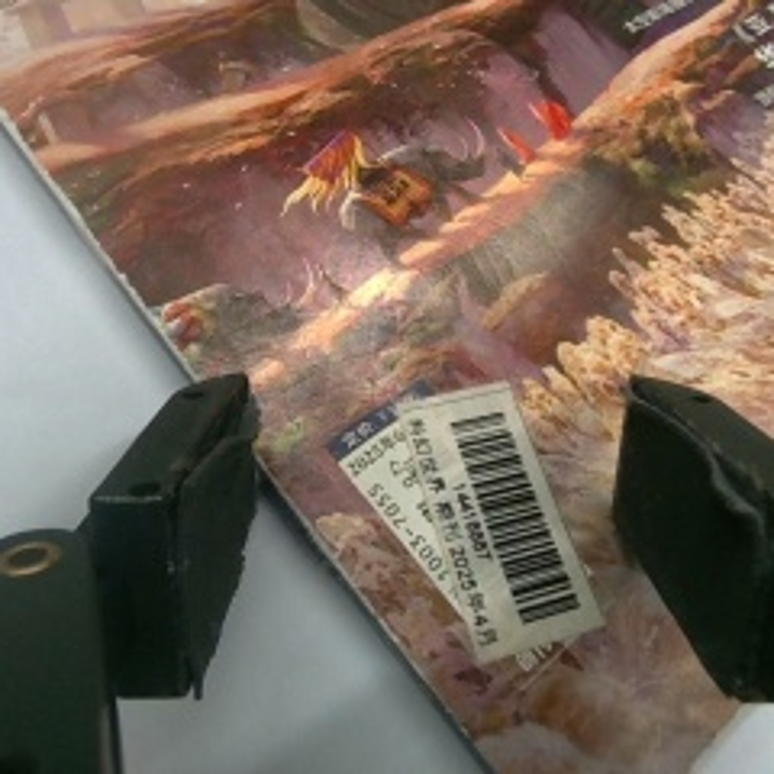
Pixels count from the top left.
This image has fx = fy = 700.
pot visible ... No.
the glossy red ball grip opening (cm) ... Not in the image.
the white barcode sticker real-world length (cm) ... 4.1
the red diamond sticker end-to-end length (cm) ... Can't see any red diamond sticker.
